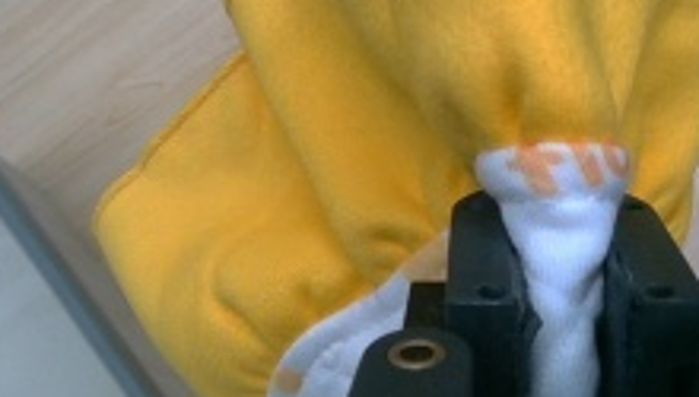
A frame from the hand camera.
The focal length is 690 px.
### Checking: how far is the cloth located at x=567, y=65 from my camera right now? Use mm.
about 75 mm

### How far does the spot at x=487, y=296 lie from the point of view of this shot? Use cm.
about 7.9 cm

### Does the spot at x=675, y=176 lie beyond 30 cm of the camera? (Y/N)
N

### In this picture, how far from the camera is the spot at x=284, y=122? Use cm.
about 14.2 cm

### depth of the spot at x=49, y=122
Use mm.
about 368 mm

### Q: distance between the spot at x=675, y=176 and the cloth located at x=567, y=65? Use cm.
about 6.3 cm

